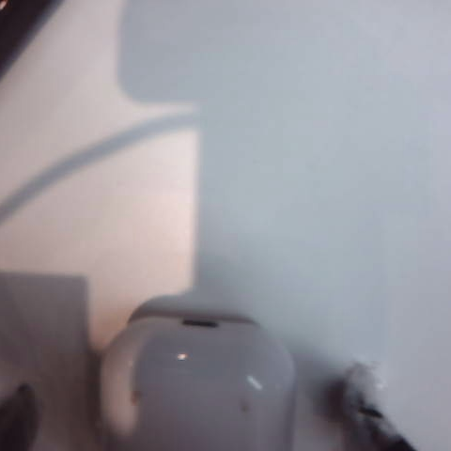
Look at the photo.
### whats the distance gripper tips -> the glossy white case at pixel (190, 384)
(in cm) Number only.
1.0

